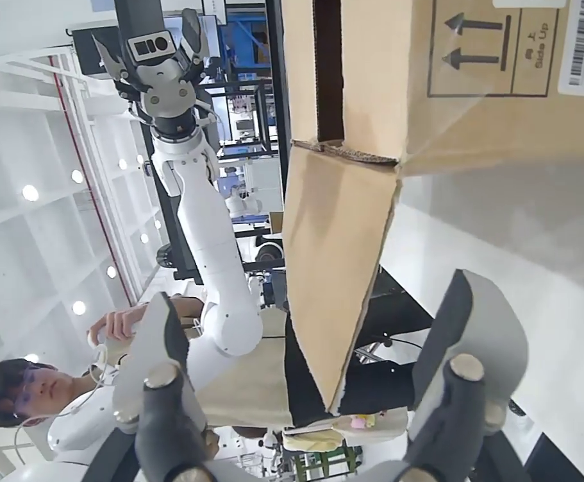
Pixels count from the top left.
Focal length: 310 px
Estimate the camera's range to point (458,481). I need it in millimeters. Maybe 54 millimeters.
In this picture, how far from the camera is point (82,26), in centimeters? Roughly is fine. 319 centimeters or so.
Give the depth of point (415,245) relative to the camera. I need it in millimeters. It's 442 millimeters away.
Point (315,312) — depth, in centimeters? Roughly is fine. It's roughly 20 centimeters from the lens.
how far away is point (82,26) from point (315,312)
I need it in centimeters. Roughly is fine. That's roughly 421 centimeters.
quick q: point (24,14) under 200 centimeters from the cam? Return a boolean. false
